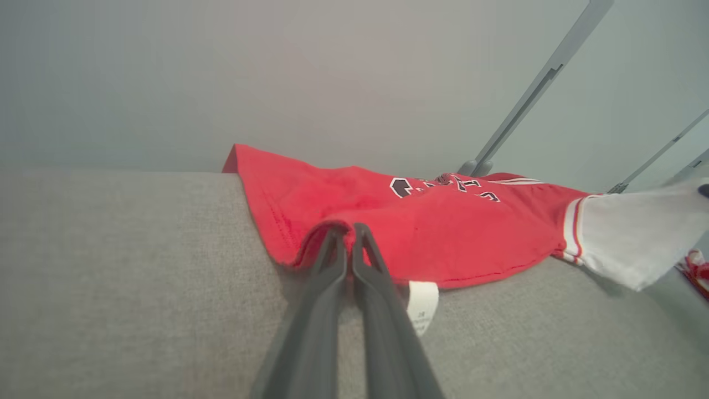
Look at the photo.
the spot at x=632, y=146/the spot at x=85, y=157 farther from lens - the spot at x=632, y=146
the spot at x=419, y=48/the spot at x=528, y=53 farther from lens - the spot at x=528, y=53
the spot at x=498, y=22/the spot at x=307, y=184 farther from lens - the spot at x=498, y=22
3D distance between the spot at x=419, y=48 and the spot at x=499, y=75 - 7.9 in
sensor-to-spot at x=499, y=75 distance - 20.4 in
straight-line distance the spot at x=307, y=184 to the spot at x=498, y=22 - 17.4 in
